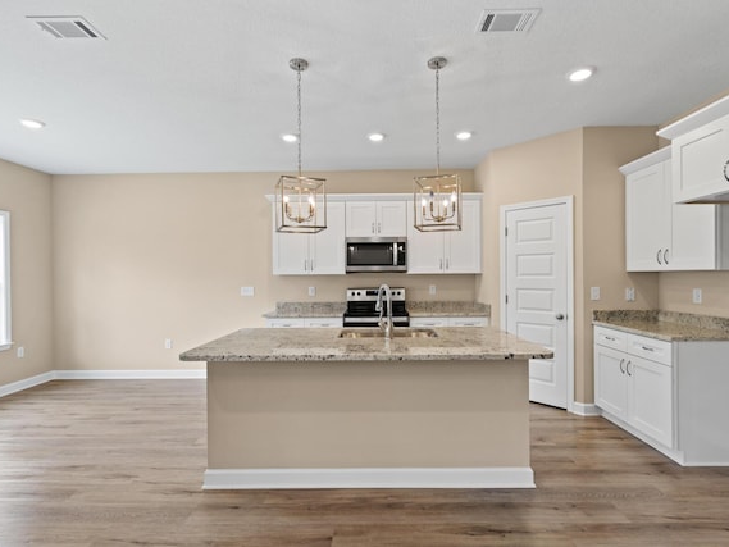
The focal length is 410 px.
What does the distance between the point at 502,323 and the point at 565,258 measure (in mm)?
974

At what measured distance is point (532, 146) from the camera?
422 cm

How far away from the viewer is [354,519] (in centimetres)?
226

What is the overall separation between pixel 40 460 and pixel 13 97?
9.10 ft

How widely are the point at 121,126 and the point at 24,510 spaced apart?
10.2 ft

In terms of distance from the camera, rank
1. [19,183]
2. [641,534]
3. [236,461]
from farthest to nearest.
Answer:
[19,183] > [236,461] > [641,534]

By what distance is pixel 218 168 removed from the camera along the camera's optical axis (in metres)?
5.27

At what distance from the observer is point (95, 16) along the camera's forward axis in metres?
2.22

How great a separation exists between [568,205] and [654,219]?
0.74 m

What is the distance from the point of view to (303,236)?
16.5 feet

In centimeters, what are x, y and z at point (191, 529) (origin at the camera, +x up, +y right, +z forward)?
(-138, -93, 221)

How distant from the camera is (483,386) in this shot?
259cm

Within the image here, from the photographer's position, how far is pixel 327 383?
104 inches

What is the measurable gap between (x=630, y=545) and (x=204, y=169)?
17.9 ft

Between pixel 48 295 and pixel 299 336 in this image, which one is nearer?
pixel 299 336

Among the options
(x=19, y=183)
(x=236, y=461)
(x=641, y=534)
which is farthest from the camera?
(x=19, y=183)

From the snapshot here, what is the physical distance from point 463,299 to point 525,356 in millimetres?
3092

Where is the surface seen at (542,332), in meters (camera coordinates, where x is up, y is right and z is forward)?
(-0.61, 1.84, 4.17)

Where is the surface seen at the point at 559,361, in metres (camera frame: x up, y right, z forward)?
(-0.89, 1.96, 4.05)

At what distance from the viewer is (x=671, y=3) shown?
6.92 ft

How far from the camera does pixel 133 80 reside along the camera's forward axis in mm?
2927

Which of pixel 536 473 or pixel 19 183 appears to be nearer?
pixel 536 473
